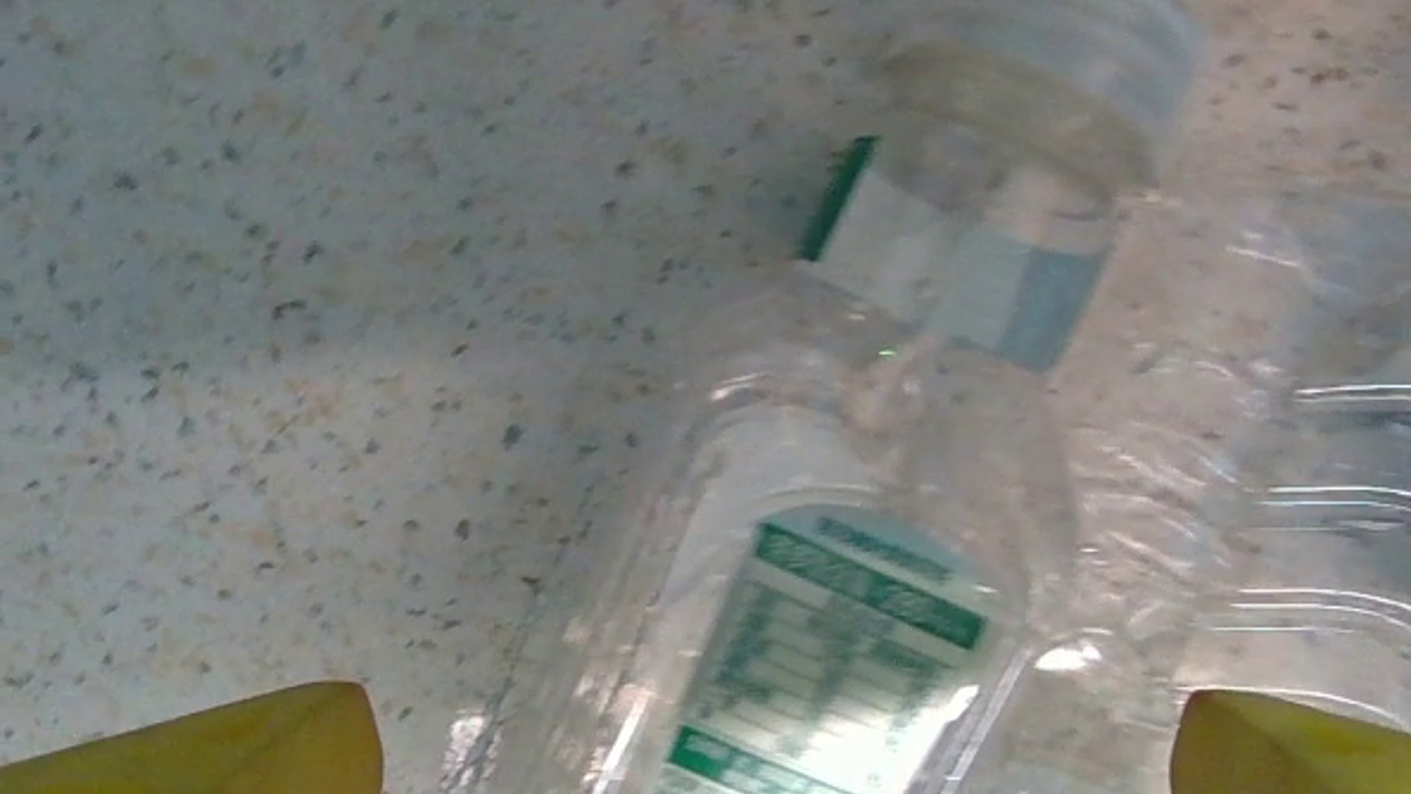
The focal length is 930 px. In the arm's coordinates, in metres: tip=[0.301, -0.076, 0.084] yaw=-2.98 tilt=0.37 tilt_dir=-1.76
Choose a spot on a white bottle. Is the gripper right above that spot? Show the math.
White bottle: at (799, 638)
Where the gripper would land: (759, 686)
Gap right in the image ≈ 0.004 m
Gap up in the image ≈ 0.005 m
Image right, in the arm's axes = (cos(yaw), sin(yaw)) = (cos(-2.98), sin(-2.98)) = (-0.987, -0.161)
Image up, in the arm's axes = (-sin(yaw), cos(yaw)) = (0.161, -0.987)
Move = gap right * image right + gap up * image up = 0.004 * (-0.987, -0.161) + 0.005 * (0.161, -0.987) = (-0.003, -0.006) m
Target = tip + move = (0.301, -0.076) + (-0.003, -0.006) = (0.298, -0.082) m
Distance to move = sqrt((-0.003)^2 + (-0.006)^2) = 0.007 m
Lined up (within 0.02 m)? 0.007 < 0.02, so yes
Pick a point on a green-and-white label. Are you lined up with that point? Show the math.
Green-and-white label: at (846, 647)
Where the gripper would land: (759, 686)
Gap right in the image ≈ 0.010 m
Gap up in the image ≈ 0.003 m
Image right, in the arm's axes = (cos(yaw), sin(yaw)) = (cos(-2.98), sin(-2.98)) = (-0.987, -0.161)
Image up, in the arm's axes = (-sin(yaw), cos(yaw)) = (0.161, -0.987)
Move = gap right * image right + gap up * image up = 0.010 * (-0.987, -0.161) + 0.003 * (0.161, -0.987) = (-0.009, -0.005) m
Target = tip + move = (0.301, -0.076) + (-0.009, -0.005) = (0.292, -0.081) m
Distance to move = sqrt((-0.009)^2 + (-0.005)^2) = 0.010 m
Lined up (within 0.02 m)? 0.010 < 0.02, so yes
